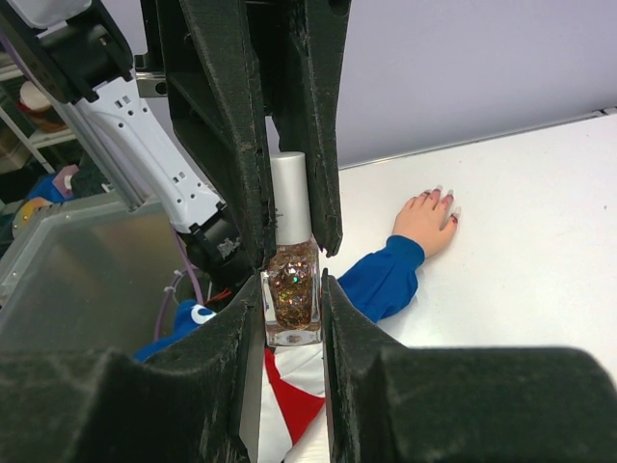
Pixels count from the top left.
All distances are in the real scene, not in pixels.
> I want to know how far pixel (202,247) is from pixel (92,106).
Roughly 21 cm.
> I want to know how far pixel (236,448) is from pixel (306,410).
Roughly 38 cm.
> I want to know how far pixel (56,23) is from pixel (245,429).
Roughly 43 cm.
